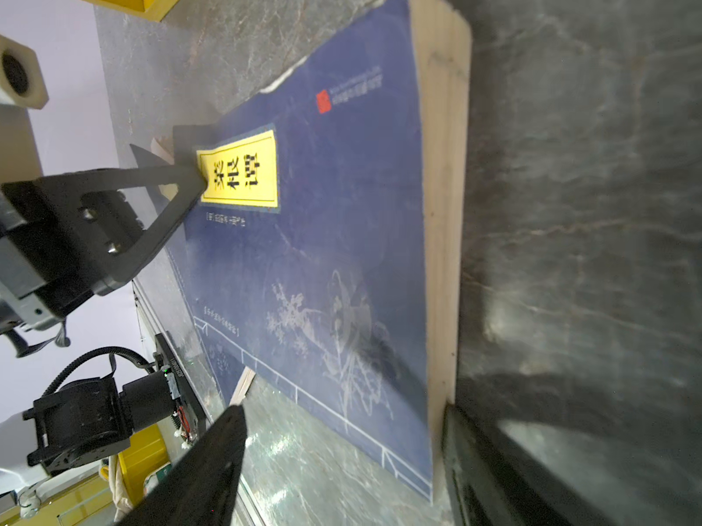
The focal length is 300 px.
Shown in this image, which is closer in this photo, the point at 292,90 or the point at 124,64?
the point at 292,90

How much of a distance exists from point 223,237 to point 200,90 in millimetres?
102

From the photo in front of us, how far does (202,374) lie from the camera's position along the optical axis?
33.9 cm

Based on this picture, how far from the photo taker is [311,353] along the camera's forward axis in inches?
5.24

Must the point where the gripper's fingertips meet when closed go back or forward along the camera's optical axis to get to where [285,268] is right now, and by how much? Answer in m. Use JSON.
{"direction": "forward", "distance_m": 0.038}

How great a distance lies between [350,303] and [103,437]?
1.341 ft

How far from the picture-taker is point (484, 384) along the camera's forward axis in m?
0.092

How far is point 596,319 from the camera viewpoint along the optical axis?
2.73 inches

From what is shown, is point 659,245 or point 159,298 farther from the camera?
point 159,298

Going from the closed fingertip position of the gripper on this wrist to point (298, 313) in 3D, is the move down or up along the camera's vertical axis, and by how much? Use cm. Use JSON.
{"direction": "up", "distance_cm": 2.6}

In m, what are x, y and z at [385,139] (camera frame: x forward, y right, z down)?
(0.080, 0.009, -0.032)

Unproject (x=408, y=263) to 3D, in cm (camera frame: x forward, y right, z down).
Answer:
(8.4, 1.6, 0.0)

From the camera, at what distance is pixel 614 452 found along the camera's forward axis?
7.2 centimetres

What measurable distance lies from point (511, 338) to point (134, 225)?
21.6 cm

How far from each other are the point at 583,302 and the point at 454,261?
0.098 feet

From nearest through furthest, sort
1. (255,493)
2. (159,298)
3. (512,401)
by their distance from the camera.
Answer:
(512,401), (255,493), (159,298)

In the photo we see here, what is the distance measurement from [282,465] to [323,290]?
163 mm

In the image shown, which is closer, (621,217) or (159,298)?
(621,217)

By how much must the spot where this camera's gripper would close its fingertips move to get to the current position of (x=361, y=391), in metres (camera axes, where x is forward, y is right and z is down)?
(0.017, 0.008, -0.003)

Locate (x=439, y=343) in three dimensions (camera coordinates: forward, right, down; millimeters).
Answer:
(88, 26, 22)

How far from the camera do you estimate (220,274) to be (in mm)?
198

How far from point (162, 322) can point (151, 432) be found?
390mm

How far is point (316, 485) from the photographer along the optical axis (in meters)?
0.182

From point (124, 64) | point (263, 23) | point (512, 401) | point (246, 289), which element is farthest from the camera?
point (124, 64)

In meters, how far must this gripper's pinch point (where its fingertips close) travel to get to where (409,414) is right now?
0.023

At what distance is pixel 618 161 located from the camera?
61mm

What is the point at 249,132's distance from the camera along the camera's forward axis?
0.136 metres
